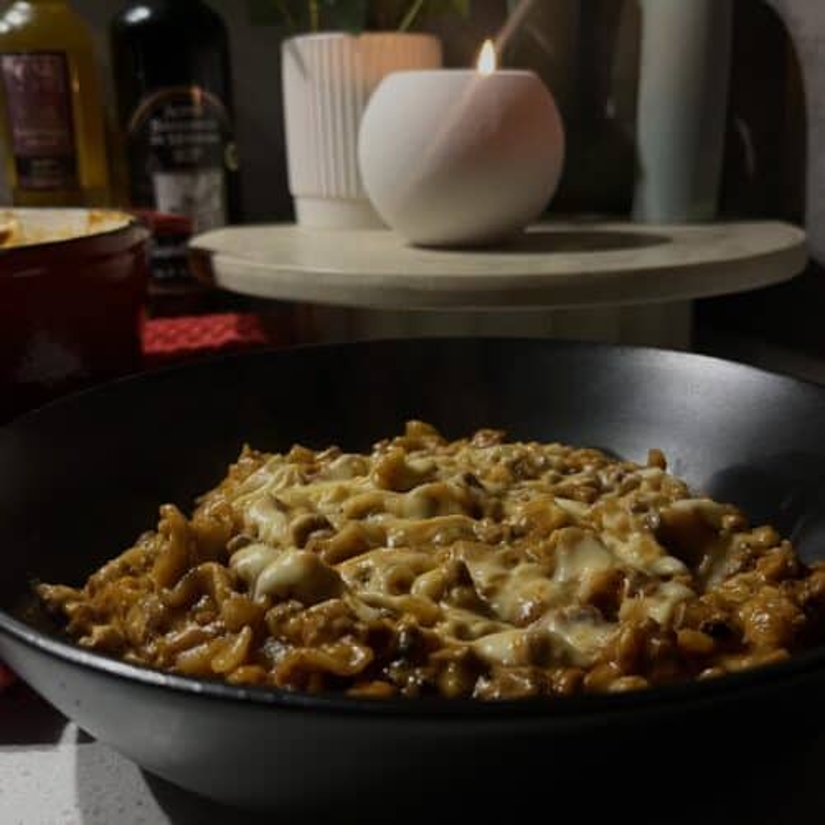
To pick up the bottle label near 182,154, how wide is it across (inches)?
About 2.2 in, judging by the image.
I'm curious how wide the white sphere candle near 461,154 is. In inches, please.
It measures about 4.0 in.
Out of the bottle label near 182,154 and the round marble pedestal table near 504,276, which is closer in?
The round marble pedestal table is nearer the lens.
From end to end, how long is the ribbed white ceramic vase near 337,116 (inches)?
4.3 in, roughly.
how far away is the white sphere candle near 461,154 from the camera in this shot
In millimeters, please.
Around 815 mm.
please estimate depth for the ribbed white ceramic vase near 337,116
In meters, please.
Its depth is about 0.920 m.
